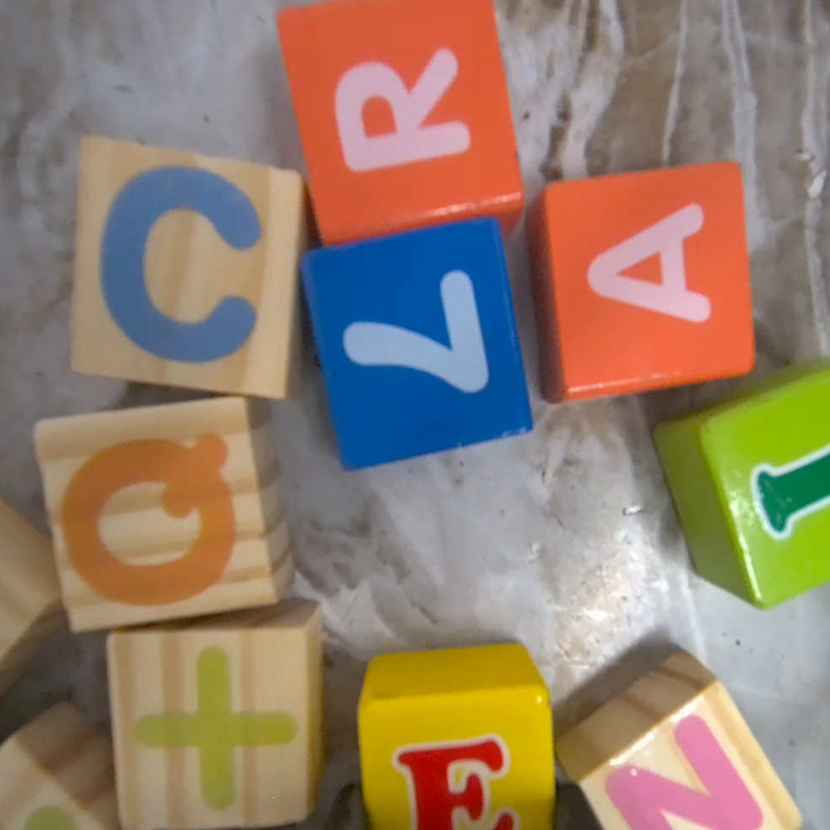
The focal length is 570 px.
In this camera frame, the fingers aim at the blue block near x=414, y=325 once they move up.
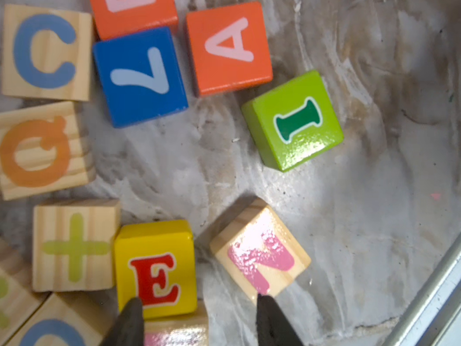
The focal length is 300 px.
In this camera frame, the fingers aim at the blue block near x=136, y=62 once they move up.
